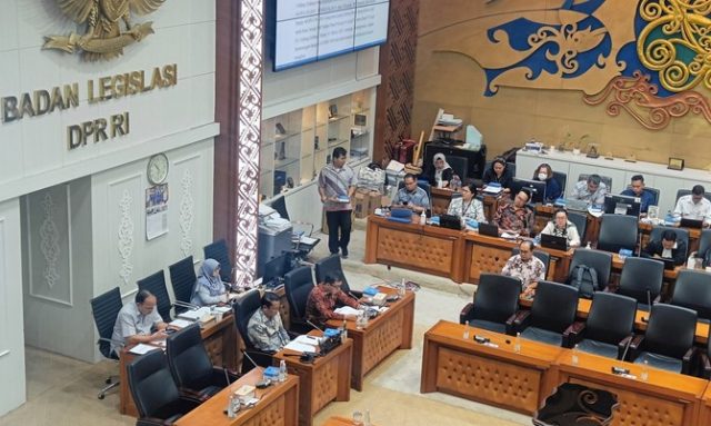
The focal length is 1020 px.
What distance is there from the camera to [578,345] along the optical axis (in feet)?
37.3

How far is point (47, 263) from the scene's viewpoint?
37.3ft

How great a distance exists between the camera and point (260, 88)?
42.8 feet

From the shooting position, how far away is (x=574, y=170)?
57.6ft

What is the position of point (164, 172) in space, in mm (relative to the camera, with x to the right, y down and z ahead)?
(-2253, -473, 12062)

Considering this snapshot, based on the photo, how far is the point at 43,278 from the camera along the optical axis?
11.5 m

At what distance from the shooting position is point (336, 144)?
1727 cm

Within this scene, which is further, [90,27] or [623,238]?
[623,238]

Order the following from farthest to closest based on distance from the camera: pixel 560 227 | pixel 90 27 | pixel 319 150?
pixel 319 150
pixel 560 227
pixel 90 27

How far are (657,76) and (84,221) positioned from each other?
10.4 metres

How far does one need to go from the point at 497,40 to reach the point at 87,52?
31.2ft

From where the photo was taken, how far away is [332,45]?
15609 millimetres

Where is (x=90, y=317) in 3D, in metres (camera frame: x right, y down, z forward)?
(-2.93, 1.15, 11.28)

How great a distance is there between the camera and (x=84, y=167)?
10633mm

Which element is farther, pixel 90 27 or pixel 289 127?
pixel 289 127

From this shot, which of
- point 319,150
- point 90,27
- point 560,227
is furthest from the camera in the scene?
point 319,150

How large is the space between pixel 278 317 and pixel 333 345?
707mm

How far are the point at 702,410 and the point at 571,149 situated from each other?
899cm

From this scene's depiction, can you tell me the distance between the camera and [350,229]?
15188mm

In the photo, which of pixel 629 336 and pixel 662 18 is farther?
pixel 662 18

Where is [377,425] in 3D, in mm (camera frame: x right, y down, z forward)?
(221, 2168, 10422)

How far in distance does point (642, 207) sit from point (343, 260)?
182 inches

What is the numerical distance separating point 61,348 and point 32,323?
0.46 metres
